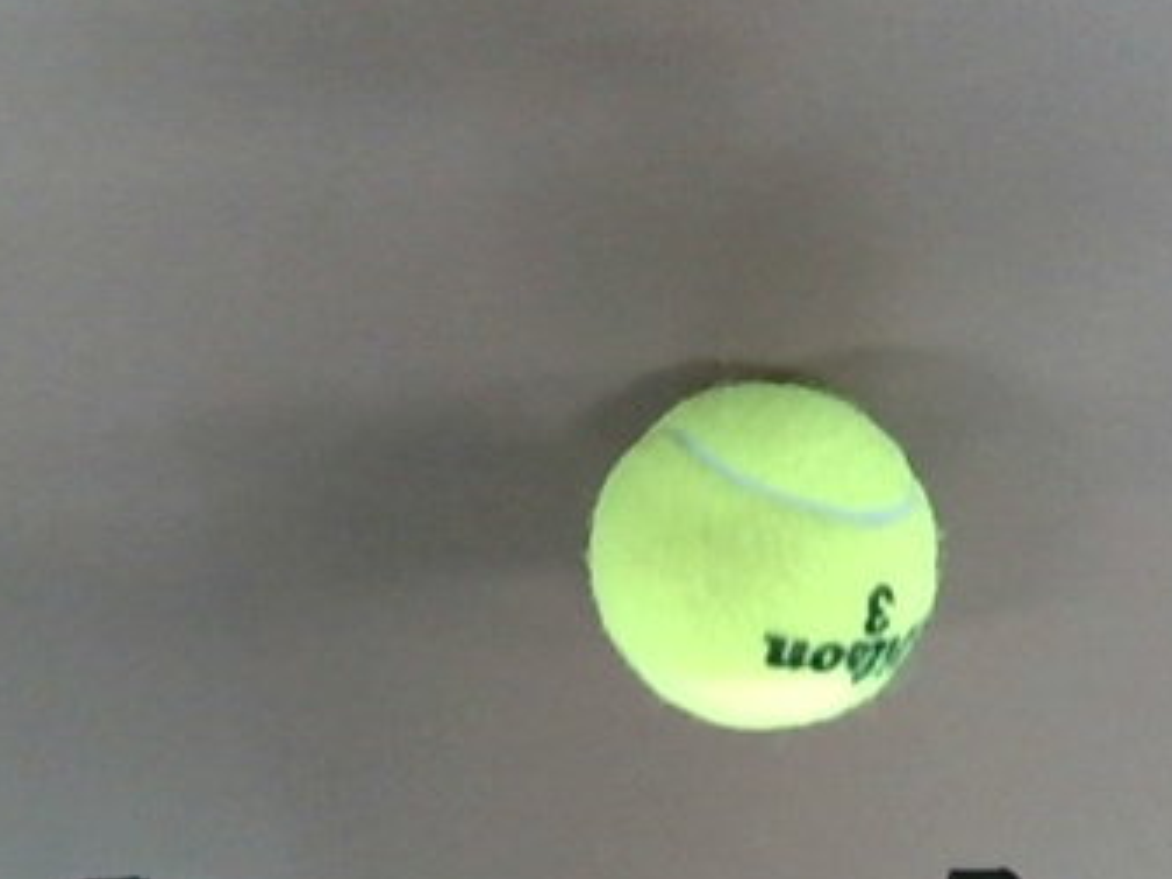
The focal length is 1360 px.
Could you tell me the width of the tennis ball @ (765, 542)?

6.5 cm

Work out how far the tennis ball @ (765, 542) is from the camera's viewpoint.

24.2 cm

